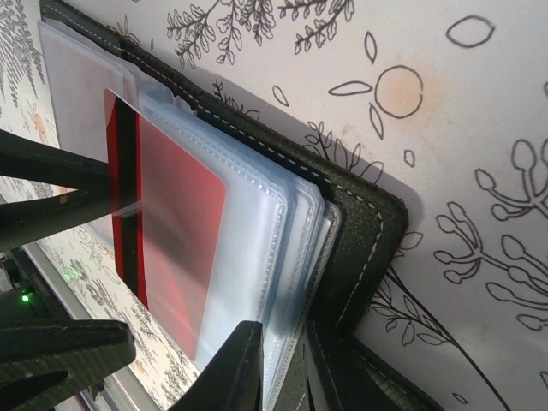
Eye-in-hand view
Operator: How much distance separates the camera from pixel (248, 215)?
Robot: It's about 8.4 cm away.
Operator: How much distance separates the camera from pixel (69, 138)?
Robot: It's about 15.0 cm away.
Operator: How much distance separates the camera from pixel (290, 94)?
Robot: It's about 8.0 cm away.
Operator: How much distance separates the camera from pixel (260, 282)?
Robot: It's about 9.1 cm away.
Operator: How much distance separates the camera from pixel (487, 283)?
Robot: It's about 6.4 cm away.
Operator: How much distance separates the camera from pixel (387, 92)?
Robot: It's about 6.5 cm away.
